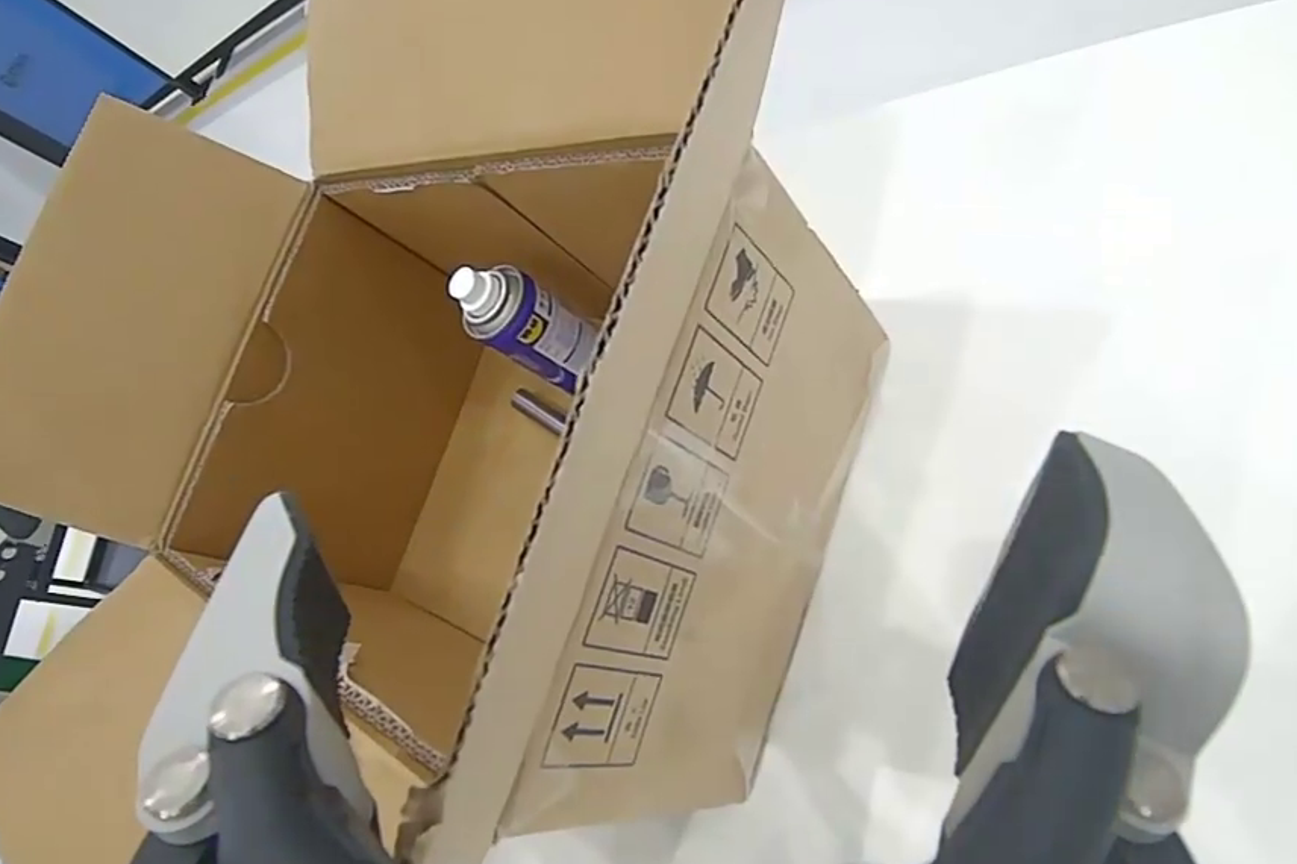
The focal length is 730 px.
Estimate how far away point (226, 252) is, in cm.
40.9
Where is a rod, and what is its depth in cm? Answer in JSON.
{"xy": [538, 405], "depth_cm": 46.7}
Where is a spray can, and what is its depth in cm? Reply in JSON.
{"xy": [518, 317], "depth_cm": 38.8}
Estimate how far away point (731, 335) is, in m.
0.26
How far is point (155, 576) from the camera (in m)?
0.37
